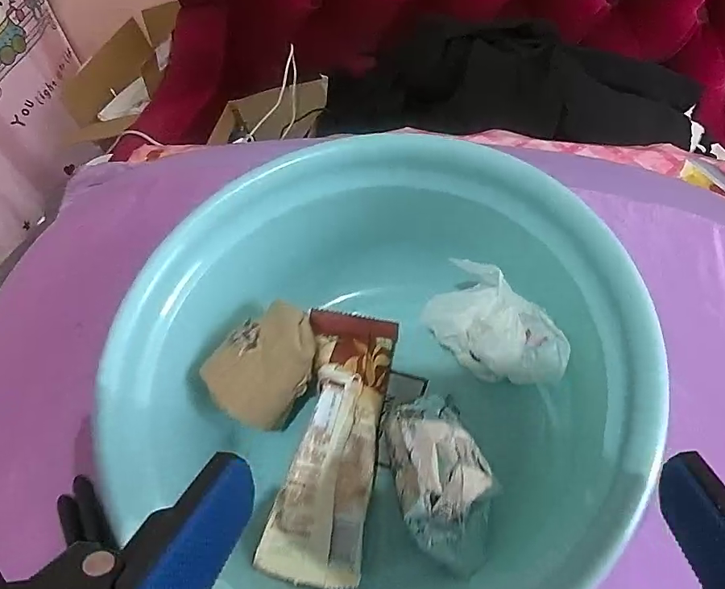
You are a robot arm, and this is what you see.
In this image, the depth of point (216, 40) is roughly 907 millimetres.
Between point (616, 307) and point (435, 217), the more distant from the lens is point (435, 217).
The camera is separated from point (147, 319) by 255 millimetres.
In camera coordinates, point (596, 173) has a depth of 348 millimetres.
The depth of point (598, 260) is 210 millimetres.
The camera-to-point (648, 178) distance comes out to 335 millimetres.
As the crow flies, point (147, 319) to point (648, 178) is 365 millimetres.
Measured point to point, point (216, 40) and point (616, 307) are 984 millimetres apart.
